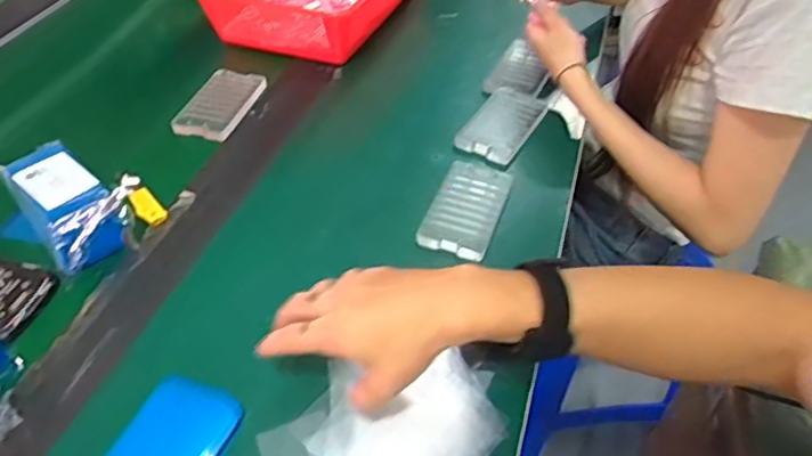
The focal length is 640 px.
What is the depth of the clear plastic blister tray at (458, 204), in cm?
66.1
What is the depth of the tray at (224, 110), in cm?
77.9
